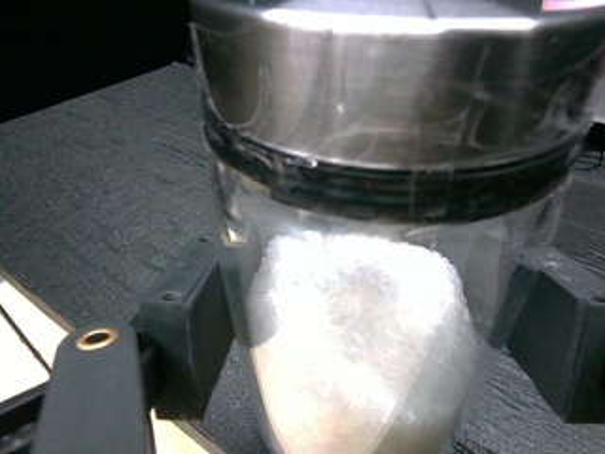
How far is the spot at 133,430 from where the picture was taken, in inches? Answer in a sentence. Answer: The estimated depth of the spot at 133,430 from the camera is 2.0in.
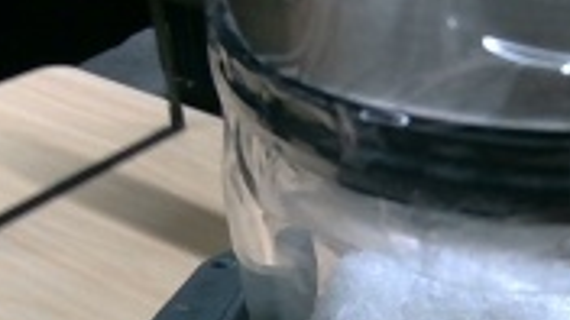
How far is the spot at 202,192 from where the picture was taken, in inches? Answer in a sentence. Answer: The estimated depth of the spot at 202,192 from the camera is 20.8in.
